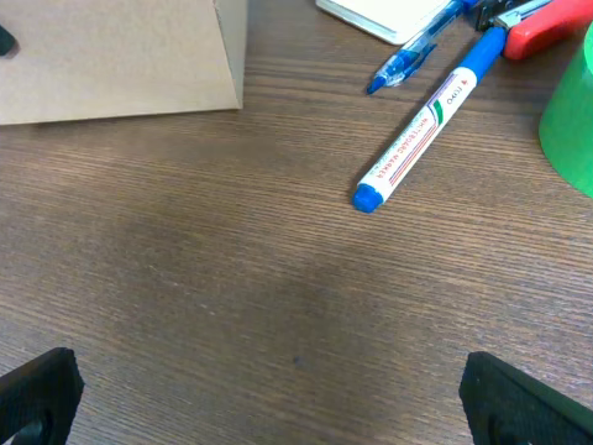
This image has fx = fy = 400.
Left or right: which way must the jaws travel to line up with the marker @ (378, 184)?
right

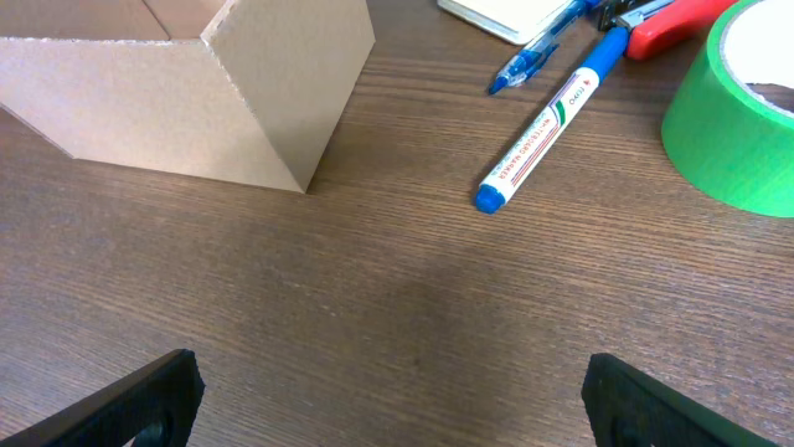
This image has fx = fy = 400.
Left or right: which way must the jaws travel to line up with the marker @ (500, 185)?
right

